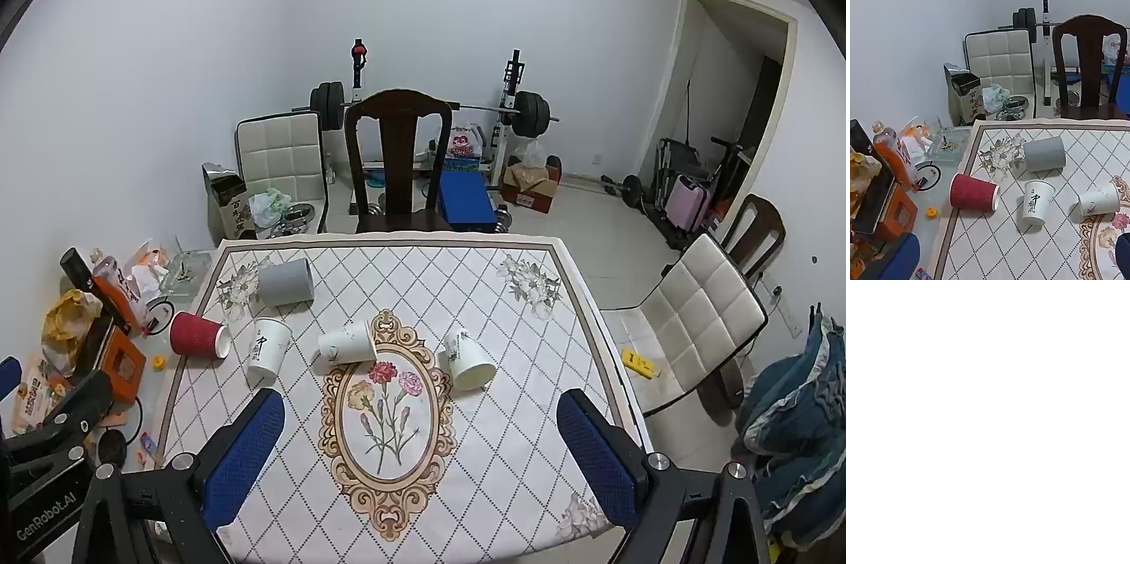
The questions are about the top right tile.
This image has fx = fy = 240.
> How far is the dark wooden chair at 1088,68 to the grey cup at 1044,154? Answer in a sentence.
A string stretched from the dark wooden chair at 1088,68 to the grey cup at 1044,154 would measure 84.2cm.
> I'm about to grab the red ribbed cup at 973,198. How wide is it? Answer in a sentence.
The width of the red ribbed cup at 973,198 is 7.7cm.
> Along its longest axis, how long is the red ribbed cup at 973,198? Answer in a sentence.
Lengthwise, the red ribbed cup at 973,198 comes in at around 11.5cm.
